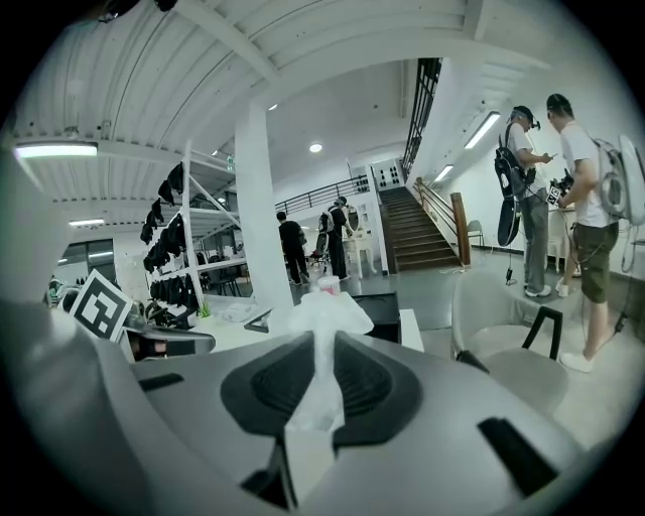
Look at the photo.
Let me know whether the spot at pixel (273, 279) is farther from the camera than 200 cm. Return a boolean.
false
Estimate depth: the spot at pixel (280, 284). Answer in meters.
1.310 m
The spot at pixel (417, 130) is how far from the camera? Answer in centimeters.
284.3 cm
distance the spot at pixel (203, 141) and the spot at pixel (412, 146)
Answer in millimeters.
5284 mm
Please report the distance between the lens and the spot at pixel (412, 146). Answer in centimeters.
370.4 cm
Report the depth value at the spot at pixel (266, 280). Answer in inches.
48.1 in
